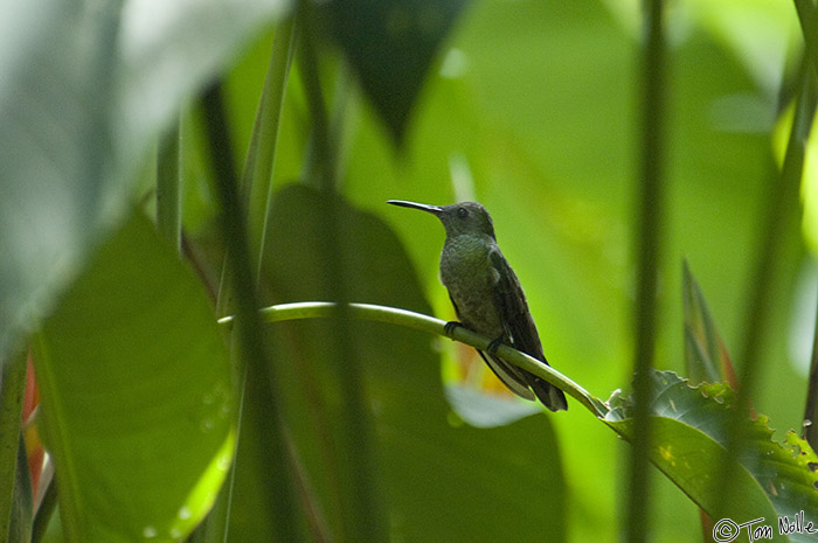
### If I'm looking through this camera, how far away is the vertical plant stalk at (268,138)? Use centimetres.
Close to 49.6 cm.

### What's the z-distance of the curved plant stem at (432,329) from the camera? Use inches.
About 19.4 in from the camera.

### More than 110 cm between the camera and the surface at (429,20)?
nope

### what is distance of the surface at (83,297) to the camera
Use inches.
Close to 18.5 in.

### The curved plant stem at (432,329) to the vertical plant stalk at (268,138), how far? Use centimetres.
Somewhere around 11.0 cm.

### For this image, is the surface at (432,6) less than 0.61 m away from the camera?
yep

